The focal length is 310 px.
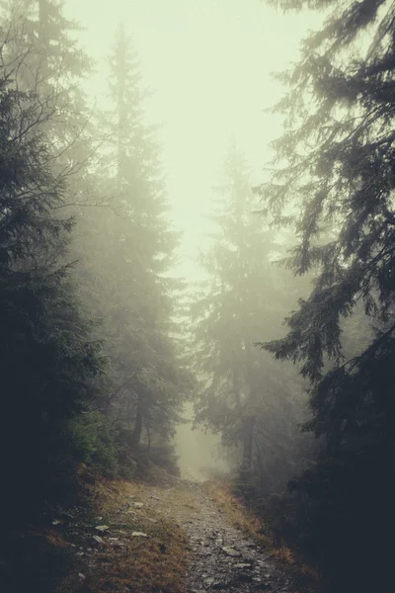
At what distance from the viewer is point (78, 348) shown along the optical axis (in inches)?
226

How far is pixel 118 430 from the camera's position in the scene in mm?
14578

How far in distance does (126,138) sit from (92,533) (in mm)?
19932

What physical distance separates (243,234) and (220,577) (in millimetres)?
17801

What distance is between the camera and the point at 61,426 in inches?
231

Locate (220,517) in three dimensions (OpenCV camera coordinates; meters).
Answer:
(0.82, 7.79, 11.03)

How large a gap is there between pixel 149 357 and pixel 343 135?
13.4 metres

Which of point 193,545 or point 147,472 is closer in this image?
point 193,545

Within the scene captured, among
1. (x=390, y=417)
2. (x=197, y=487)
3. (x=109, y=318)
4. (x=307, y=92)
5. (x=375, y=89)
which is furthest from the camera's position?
(x=197, y=487)

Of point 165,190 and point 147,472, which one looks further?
point 165,190

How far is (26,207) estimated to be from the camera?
5.76 m

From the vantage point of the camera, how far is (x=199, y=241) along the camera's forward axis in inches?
849

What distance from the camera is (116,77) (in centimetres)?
1988

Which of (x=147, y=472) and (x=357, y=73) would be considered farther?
(x=147, y=472)

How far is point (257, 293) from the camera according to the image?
2038 centimetres

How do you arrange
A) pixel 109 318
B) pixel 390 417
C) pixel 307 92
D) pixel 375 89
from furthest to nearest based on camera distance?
pixel 109 318 → pixel 307 92 → pixel 375 89 → pixel 390 417

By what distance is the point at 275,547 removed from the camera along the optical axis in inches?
322

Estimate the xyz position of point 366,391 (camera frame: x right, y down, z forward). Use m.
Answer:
(3.31, 1.86, 6.12)

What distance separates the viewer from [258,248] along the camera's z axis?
2064cm

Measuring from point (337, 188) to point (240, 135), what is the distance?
50.6ft

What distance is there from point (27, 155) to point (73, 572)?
23.6 ft

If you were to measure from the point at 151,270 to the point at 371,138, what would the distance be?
14.4 meters

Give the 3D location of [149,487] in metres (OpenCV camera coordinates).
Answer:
(-2.03, 8.09, 13.24)
